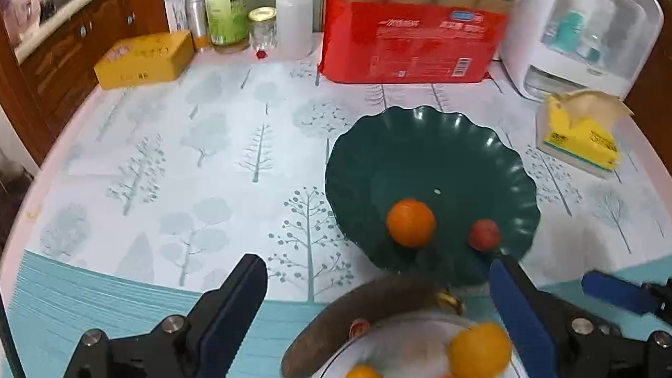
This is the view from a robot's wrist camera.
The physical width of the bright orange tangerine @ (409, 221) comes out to forty-six millimetres.
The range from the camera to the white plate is two hundred forty-six millimetres.
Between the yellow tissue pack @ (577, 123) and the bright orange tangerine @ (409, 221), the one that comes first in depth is the bright orange tangerine.
